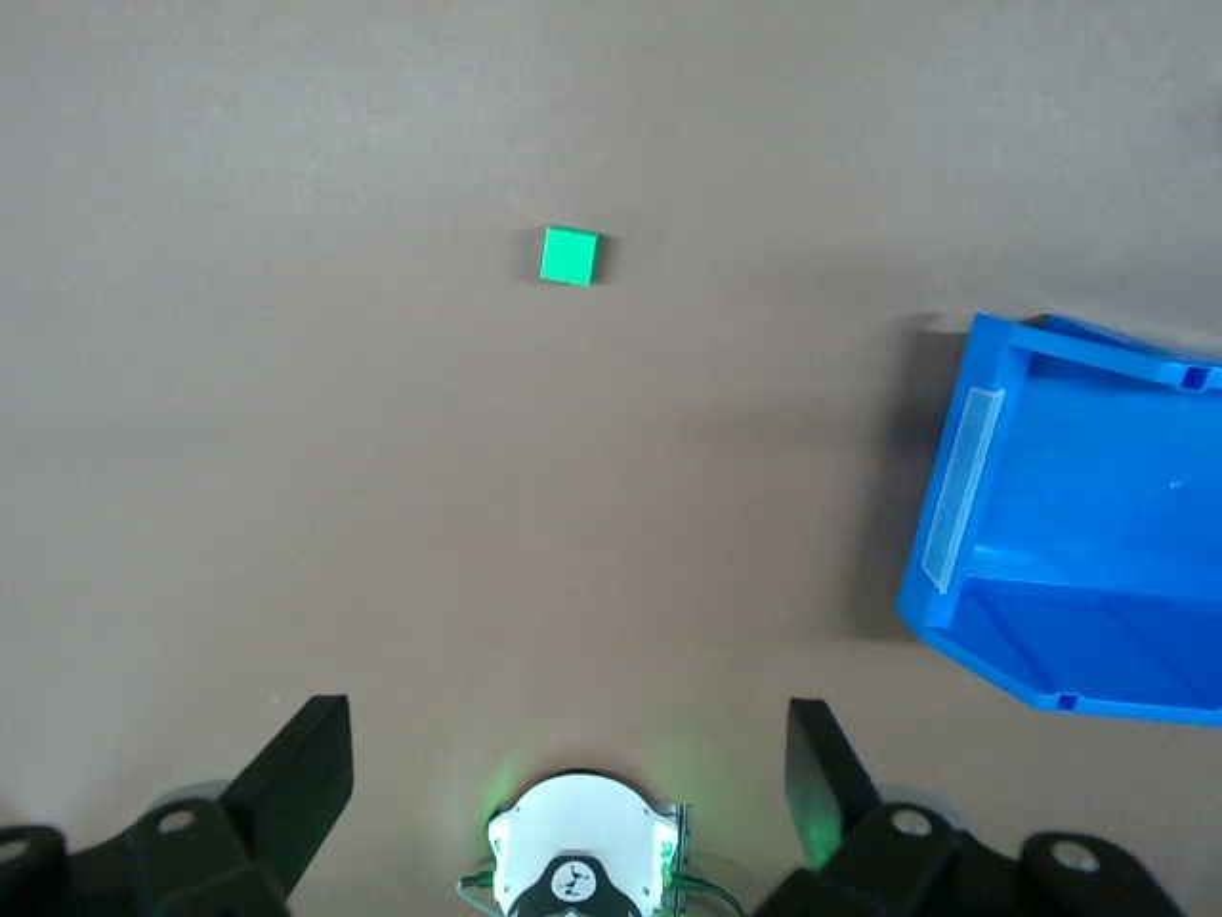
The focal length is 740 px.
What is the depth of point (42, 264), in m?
0.554
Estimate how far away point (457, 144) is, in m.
0.513
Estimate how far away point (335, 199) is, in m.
0.530
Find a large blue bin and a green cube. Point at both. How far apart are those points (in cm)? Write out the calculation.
Large blue bin: pixel (1072, 658), depth ~ 53.8 cm
Green cube: pixel (566, 255), depth ~ 50.7 cm
Gap in the image plane ~ 46.6 cm
Depth gap = 53.8 - 50.7 = 3.1 cm
Total distance = sqrt(gap in the image plane**2 + depth gap**2) = sqrt(46.6**2 + 3.1**2) = 46.7 cm
